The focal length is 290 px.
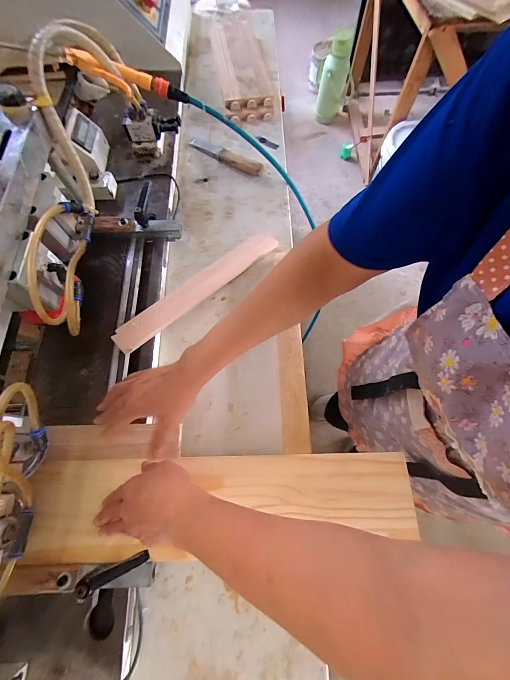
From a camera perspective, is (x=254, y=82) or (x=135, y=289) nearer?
(x=135, y=289)

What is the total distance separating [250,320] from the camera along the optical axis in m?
0.346

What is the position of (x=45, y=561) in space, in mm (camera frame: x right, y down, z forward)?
(-264, 279, 367)

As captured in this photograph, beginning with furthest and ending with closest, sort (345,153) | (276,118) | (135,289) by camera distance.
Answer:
(345,153)
(276,118)
(135,289)

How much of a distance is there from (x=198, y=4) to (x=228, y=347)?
2593 mm

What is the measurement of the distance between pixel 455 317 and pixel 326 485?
280 millimetres

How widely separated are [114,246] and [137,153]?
23.6 cm

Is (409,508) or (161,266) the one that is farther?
(161,266)

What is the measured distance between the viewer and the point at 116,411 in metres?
0.383

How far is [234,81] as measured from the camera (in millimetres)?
738

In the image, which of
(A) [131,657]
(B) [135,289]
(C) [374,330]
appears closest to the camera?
(A) [131,657]

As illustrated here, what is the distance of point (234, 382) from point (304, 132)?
225.6 centimetres

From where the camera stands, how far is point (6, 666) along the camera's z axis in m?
0.336

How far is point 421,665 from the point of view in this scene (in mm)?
148

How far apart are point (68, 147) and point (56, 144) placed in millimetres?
17

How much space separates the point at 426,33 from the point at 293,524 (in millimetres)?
1745

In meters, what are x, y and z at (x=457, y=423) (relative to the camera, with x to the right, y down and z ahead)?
(0.171, 0.070, 0.246)

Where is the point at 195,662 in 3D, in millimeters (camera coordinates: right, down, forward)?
(-74, 405, 366)

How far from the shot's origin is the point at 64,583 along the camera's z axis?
34.8cm

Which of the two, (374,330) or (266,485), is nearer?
(266,485)

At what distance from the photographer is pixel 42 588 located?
1.129ft

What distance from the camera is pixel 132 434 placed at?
1.373 ft

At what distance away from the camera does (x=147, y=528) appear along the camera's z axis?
1.019ft
